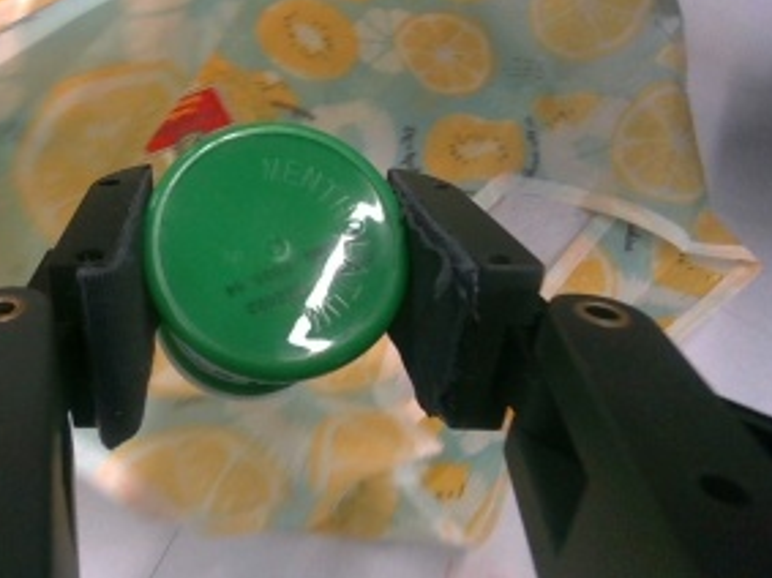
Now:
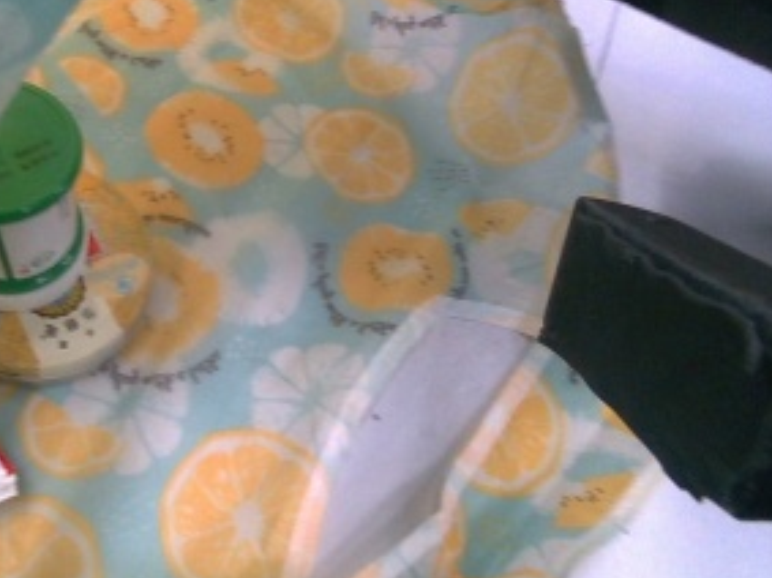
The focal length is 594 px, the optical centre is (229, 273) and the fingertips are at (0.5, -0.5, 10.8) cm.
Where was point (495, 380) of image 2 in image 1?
[558, 245]
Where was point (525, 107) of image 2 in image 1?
[601, 6]
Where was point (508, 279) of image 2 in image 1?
[575, 161]
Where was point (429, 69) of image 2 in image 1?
out of view
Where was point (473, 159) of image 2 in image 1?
[548, 56]
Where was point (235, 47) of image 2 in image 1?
out of view
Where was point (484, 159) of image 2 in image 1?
[558, 55]
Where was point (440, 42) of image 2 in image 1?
out of view
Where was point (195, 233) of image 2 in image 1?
[301, 117]
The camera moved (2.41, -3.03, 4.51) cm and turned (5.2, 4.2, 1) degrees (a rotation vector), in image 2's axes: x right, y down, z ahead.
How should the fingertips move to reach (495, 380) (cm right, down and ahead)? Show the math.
In image 1: (558, 245)
Lens distortion: small
Without the rotation = (558, 245) rotated by (-5.2, -4.2, -1) degrees = (503, 294)
Disparity in y = 294 − 380 = -86 px
Pixels from centre = 294 − 273 = 21 px
Depth = (focal length × move down − pixels from centre × move ahead) ÷ disparity = (594 × (-3.03) − 21 × 4.51) ÷ (-86) = (-1799.82 − 94.71) ÷ (-86) = -1894.53 ÷ (-86) = 22.0 cm
Right of the camera = (x − centre x) × depth ÷ focal length = (495 − 229) × 22.0 ÷ 594 = 9.9 cm
Down from the camera = (y − centre y) × depth ÷ focal length = (380 − 273) × 22.0 ÷ 594 = 4.0 cm
From the fingertips = (right, down, depth) − fingertips = (9.9, 4.0, 22.0) − (0.5, -0.5, 10.8) = (9.4, 4.5, 11.2) cm
Between the fingers? no
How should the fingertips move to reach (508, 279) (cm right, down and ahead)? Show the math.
In image 1: (575, 161)
Lens distortion: small
Without the rotation = (575, 161) rotated by (-5.2, -4.2, -1) degrees = (514, 214)
Disparity in y = 214 − 279 = -65 px
Pixels from centre = 214 − 273 = -59 px
Depth = (focal length × move down − pixels from centre × move ahead) ÷ disparity = (594 × (-3.03) − (-59) × 4.51) ÷ (-65) = (-1799.82 − (-266.09)) ÷ (-65) = -1533.73 ÷ (-65) = 23.6 cm
Right of the camera = (x − centre x) × depth ÷ focal length = (508 − 229) × 23.6 ÷ 594 = 11.1 cm
Down from the camera = (y − centre y) × depth ÷ focal length = (279 − 273) × 23.6 ÷ 594 = 0.2 cm
From the fingertips = (right, down, depth) − fingertips = (11.1, 0.2, 23.6) − (0.5, -0.5, 10.8) = (10.6, 0.7, 12.8) cm
Between the fingers? no
